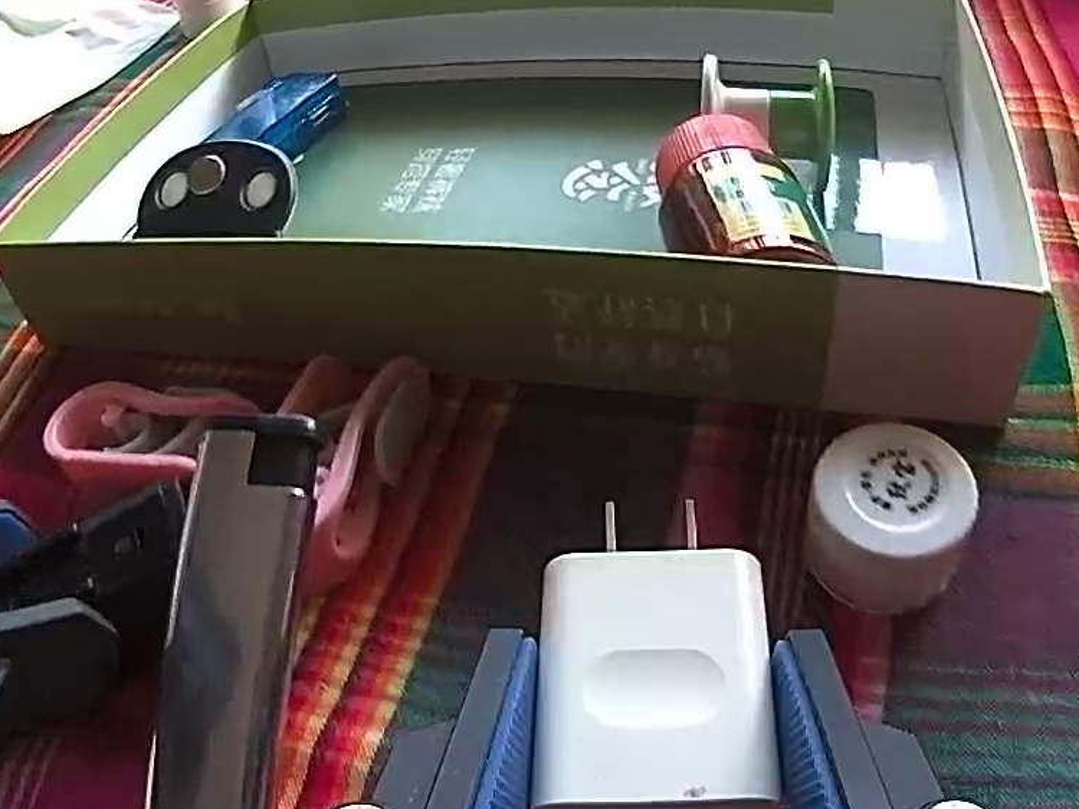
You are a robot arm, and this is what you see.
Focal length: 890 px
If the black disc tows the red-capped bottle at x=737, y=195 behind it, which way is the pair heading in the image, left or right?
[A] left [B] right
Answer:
A
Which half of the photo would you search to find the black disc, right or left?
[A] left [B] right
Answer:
A
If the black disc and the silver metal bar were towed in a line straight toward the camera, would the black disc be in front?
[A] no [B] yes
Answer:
A
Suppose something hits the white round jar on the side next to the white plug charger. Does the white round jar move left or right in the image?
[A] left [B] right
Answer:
B
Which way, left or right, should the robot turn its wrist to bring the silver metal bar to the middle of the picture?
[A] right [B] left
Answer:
B
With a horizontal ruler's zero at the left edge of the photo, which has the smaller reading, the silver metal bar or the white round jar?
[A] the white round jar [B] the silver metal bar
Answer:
B
